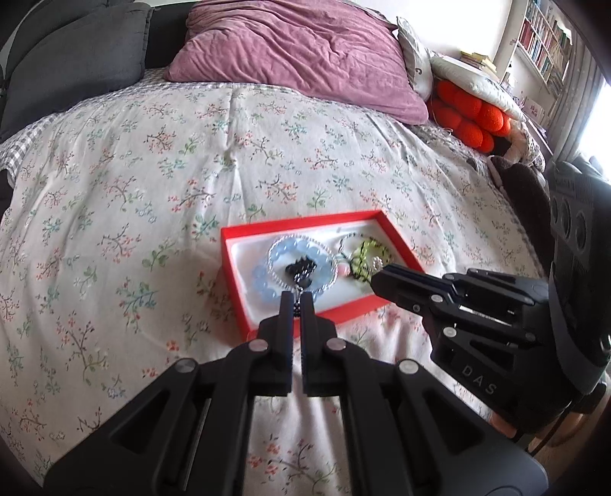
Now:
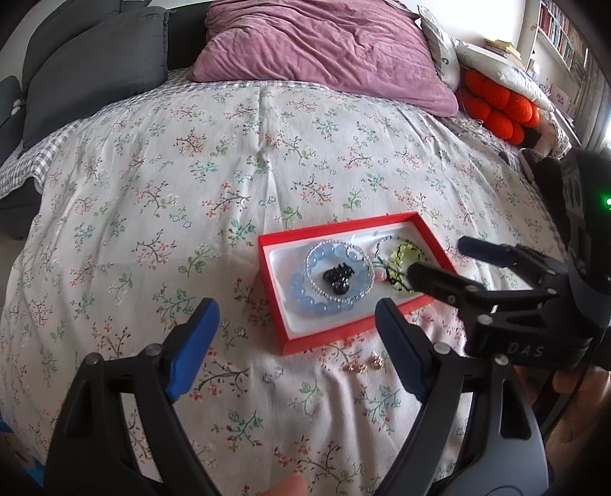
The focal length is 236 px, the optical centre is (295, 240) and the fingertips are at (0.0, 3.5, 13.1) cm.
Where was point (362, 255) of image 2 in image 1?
[325, 250]
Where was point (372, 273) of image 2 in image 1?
[335, 268]
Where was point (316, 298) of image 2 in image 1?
[278, 291]
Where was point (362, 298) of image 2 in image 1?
[325, 292]
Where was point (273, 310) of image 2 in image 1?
[235, 302]
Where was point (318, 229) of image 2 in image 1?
[281, 223]
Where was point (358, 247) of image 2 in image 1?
[320, 243]
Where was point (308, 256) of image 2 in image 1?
[270, 249]
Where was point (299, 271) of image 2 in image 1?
[261, 264]
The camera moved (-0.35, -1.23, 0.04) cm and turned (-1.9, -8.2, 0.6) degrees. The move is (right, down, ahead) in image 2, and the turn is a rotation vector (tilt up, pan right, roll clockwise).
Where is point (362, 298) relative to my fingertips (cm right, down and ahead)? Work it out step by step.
Match in image 1: (325, 292)
Lens distortion: too large to triangulate
Depth by eye ≈ 19.0 cm
Right of the camera ≈ 5.7 cm
Down from the camera ≈ 5.0 cm
From the fingertips = (right, down, depth) - fingertips = (5.7, 5.0, 19.0) - (0.0, 3.5, 13.1) = (5.7, 1.5, 5.9) cm
Between the fingers? no
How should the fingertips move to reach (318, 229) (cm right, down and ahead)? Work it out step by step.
Match in image 1: (281, 223)
Lens distortion: small
Without the rotation = (281, 223) rotated by (1.9, 8.2, -0.6) degrees = (315, 215)
Shift in y = 215 - 229 = -14 px
Pixels from centre = 215 - 240 = -25 px
Depth = (focal length · move down - pixels from centre · move ahead) / shift = (236 · (-1.23) - (-25) · 0.04) / (-14) = (-290.28 - (-1)) / (-14) = -289.28 / (-14) = 20.7 cm
Right of the camera = (x - centre x) · depth / focal length = (318 - 295) · 20.7 / 236 = 2.0 cm
Down from the camera = (y - centre y) · depth / focal length = (229 - 240) · 20.7 / 236 = -1.0 cm
From the fingertips = (right, down, depth) - fingertips = (2.0, -1.0, 20.7) - (0.0, 3.5, 13.1) = (2.0, -4.5, 7.6) cm
Between the fingers? no
